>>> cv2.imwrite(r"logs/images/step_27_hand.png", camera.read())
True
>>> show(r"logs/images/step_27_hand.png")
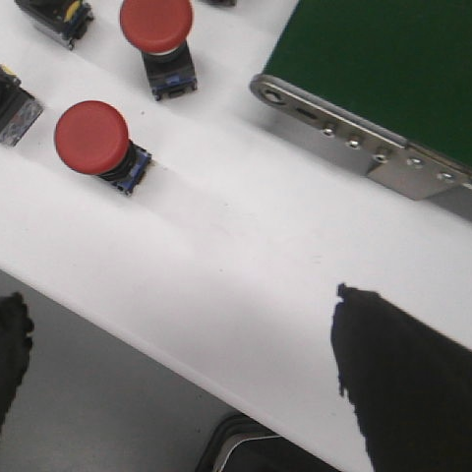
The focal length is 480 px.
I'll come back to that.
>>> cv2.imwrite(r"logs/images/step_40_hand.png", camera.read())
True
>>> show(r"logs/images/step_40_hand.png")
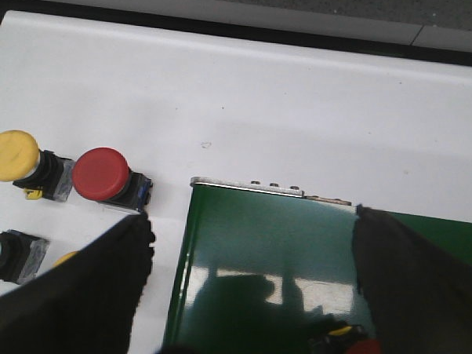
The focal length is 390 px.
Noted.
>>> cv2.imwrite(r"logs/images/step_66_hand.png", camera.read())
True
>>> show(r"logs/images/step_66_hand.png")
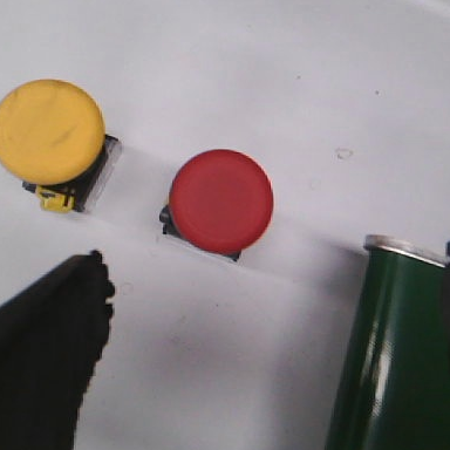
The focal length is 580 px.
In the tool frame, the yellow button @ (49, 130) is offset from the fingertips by 0.078 meters left, 0.009 meters up and 0.100 meters forward.
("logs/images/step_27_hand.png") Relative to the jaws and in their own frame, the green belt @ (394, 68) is 0.108 meters right, 0.056 meters up and 0.151 meters forward.
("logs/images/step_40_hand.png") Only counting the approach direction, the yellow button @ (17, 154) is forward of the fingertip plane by 0.156 meters.
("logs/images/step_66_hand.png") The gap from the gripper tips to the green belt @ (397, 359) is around 0.119 meters.
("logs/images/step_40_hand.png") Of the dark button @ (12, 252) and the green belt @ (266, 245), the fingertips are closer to the green belt.
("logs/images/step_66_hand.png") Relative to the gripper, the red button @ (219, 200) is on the left.
